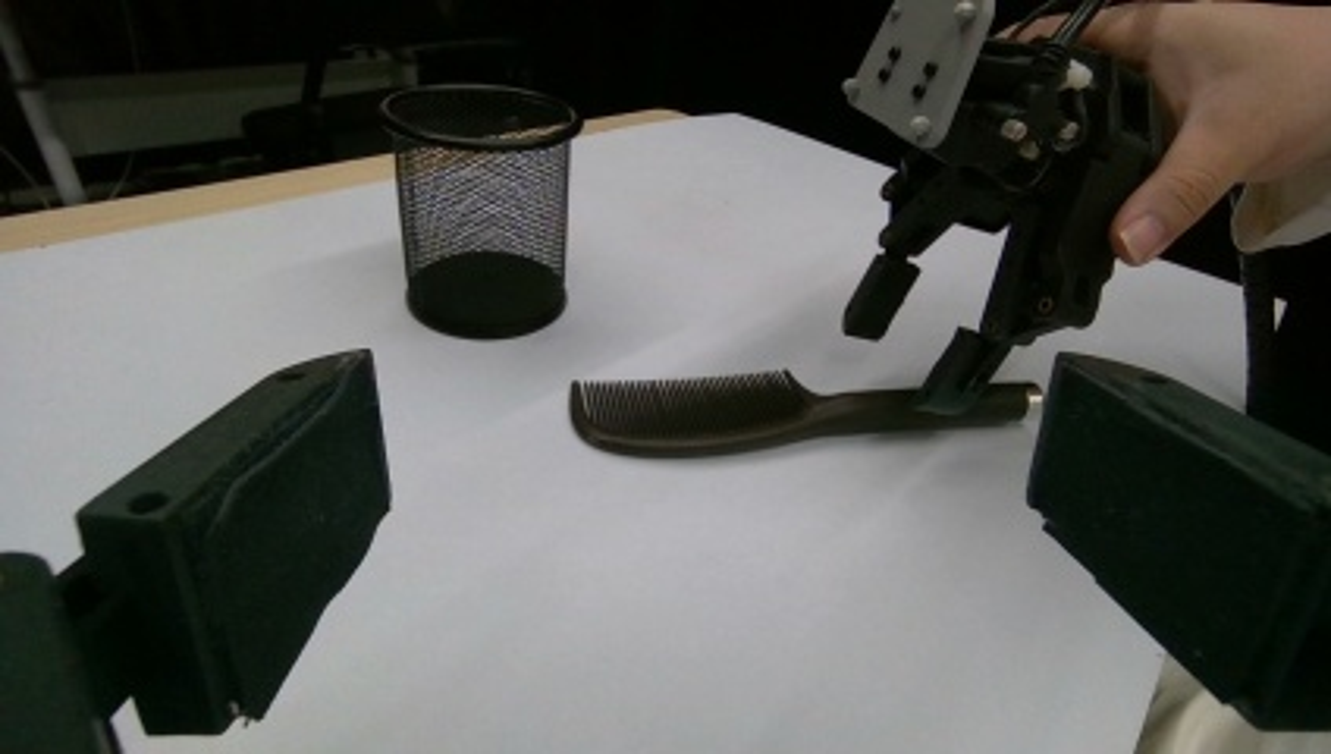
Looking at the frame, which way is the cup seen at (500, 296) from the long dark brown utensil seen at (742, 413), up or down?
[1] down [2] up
2
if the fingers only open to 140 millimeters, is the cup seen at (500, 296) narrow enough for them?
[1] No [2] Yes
2
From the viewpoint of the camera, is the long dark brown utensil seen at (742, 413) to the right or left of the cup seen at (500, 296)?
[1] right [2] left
1
